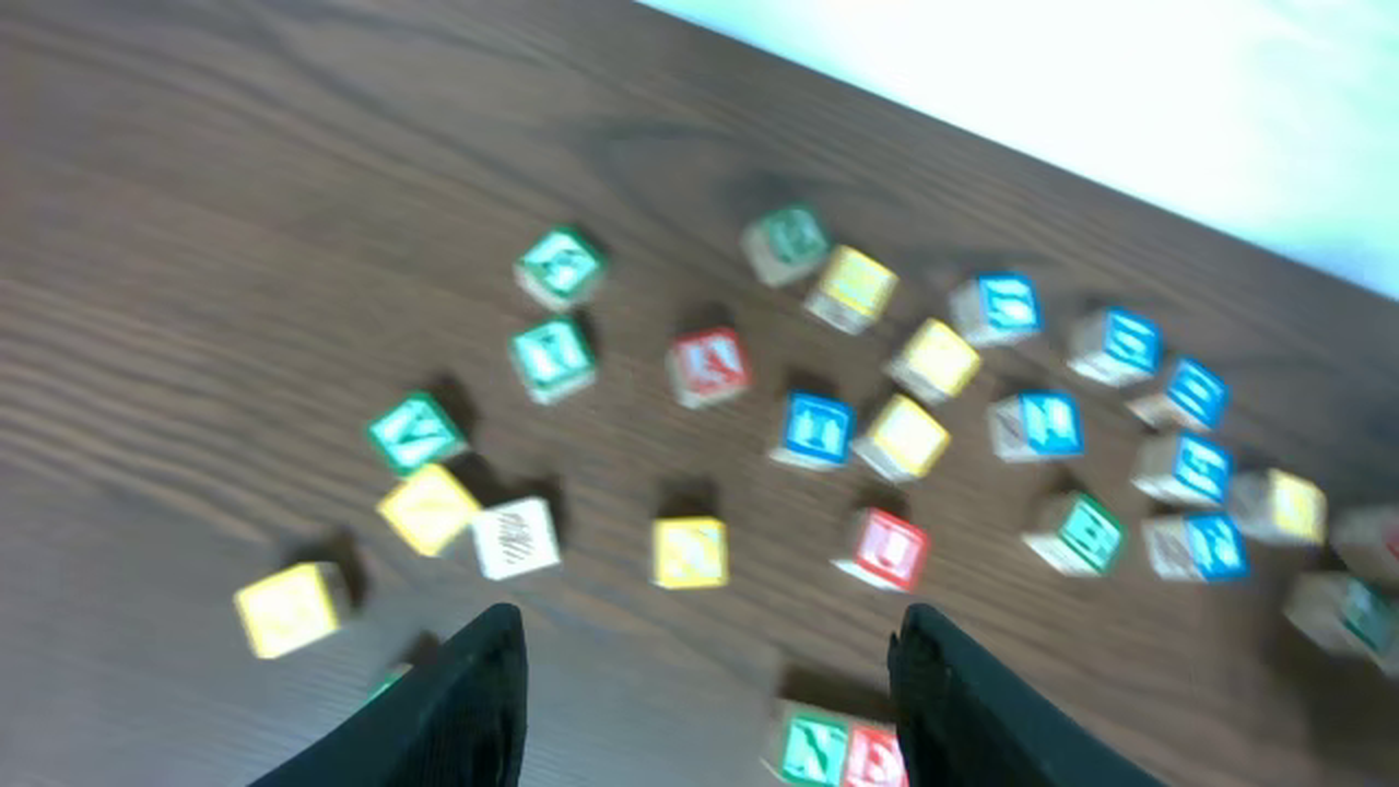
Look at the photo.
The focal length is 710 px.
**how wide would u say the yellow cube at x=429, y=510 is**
My estimate is 0.032 meters.

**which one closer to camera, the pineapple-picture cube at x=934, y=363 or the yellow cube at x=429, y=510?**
The yellow cube is closest.

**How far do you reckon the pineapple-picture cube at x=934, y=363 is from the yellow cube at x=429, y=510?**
Roughly 0.257 meters in a straight line.

